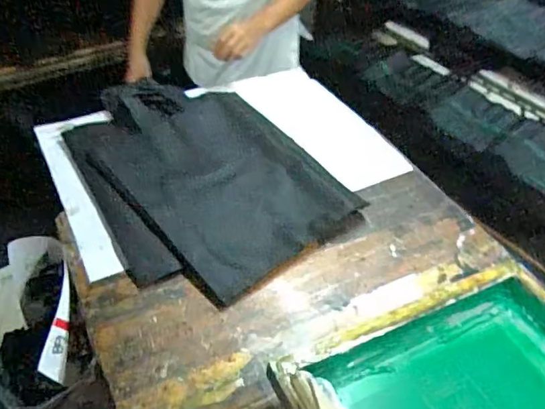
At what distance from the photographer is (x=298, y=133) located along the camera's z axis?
1513 millimetres

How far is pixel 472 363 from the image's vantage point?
0.785 metres

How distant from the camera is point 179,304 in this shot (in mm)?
844

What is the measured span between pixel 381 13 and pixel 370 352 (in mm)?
1641

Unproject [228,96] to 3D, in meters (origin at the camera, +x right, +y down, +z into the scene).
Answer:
(-0.103, -0.251, 1.175)

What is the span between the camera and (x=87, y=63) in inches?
65.56

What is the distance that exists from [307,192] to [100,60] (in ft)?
3.374

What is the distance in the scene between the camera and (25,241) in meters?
0.927

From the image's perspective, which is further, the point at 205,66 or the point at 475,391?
the point at 205,66

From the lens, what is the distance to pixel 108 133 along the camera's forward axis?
1.114 meters

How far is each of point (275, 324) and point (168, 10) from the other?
107.9cm

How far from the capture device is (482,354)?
0.799 meters

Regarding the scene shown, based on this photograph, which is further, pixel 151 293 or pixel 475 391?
pixel 151 293

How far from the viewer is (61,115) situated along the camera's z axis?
1.244 metres

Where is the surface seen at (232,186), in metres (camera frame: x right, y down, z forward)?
(-0.081, -0.036, 1.025)

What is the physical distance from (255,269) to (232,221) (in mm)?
116

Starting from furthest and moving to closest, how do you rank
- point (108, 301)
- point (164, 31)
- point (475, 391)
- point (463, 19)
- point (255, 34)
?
point (463, 19) → point (164, 31) → point (255, 34) → point (108, 301) → point (475, 391)

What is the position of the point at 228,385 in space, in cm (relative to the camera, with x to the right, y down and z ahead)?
(-6.5, 26.6, 74.6)

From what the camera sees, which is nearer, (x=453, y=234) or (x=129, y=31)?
(x=453, y=234)

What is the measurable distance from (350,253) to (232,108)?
430 millimetres

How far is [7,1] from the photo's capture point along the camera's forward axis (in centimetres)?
163.2

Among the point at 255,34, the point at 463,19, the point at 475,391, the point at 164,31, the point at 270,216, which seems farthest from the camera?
the point at 463,19

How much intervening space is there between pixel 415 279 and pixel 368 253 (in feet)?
0.324
